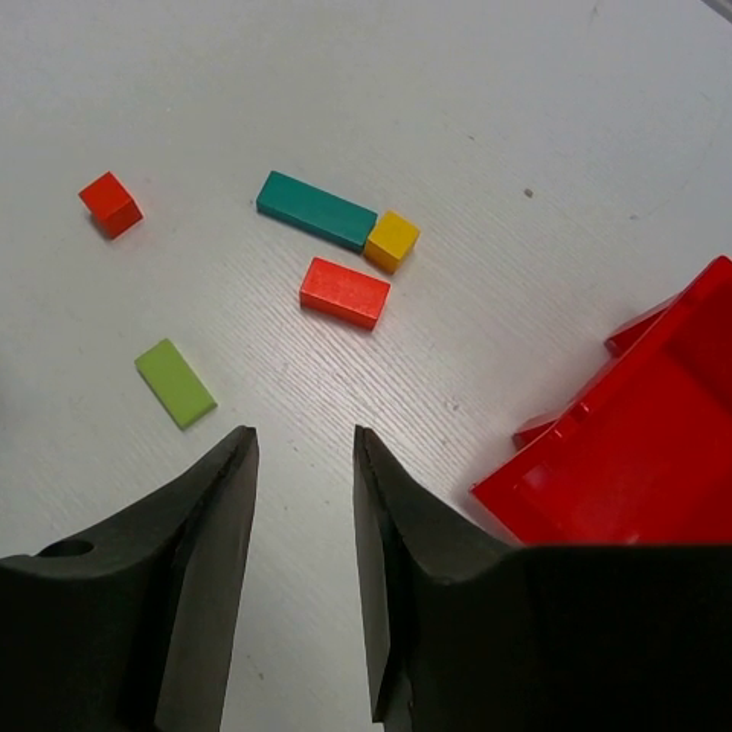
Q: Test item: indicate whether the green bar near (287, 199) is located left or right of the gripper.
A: Left
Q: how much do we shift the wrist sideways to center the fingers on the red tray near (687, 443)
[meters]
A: 0.228 meters to the right
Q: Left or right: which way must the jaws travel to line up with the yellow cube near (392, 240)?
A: Right
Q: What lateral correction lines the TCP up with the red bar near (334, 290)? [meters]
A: 0.008 meters to the right
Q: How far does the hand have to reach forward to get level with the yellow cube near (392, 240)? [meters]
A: Approx. 0.214 meters
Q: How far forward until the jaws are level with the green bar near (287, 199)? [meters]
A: Approx. 0.248 meters
